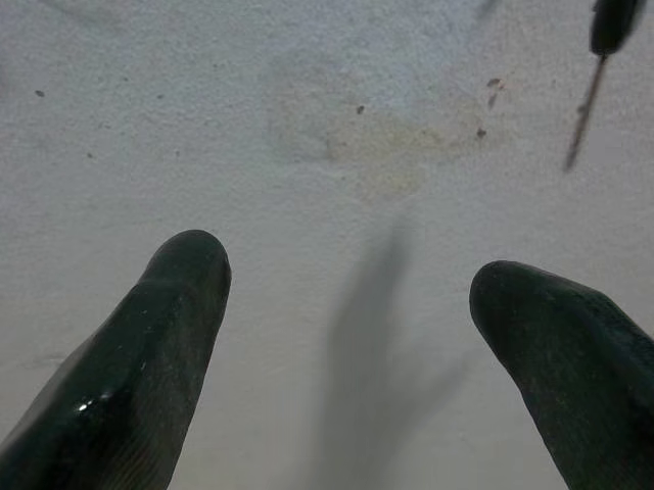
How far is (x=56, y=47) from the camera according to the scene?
183 millimetres

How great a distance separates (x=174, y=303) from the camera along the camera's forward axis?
70 millimetres

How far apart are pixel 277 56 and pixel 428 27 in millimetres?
71

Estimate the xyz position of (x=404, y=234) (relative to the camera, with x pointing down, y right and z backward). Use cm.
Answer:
(-0.8, 4.8, -25.7)

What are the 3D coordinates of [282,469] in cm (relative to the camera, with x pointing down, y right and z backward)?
(21.8, -4.4, -40.4)

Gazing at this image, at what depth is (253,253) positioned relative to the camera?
10.12 inches

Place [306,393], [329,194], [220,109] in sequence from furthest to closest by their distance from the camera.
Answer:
1. [306,393]
2. [329,194]
3. [220,109]

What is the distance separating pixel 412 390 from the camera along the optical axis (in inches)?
13.72

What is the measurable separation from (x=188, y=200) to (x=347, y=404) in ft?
0.733

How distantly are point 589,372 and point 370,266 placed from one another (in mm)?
205

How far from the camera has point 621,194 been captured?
0.247 meters

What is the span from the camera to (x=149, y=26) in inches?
7.12

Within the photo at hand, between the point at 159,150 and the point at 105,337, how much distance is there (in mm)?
173

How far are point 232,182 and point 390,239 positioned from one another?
10.2 cm

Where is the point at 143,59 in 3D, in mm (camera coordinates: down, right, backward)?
(-86, -85, -189)

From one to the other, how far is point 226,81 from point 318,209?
85mm

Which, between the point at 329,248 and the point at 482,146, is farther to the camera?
the point at 329,248

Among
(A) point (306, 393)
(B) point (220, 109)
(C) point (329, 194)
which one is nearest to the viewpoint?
(B) point (220, 109)

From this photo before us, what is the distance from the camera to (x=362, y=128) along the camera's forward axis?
21.5cm

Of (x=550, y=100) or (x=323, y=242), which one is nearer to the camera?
(x=550, y=100)

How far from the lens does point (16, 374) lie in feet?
0.991

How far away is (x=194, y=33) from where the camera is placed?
7.24 inches

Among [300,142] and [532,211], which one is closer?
[300,142]
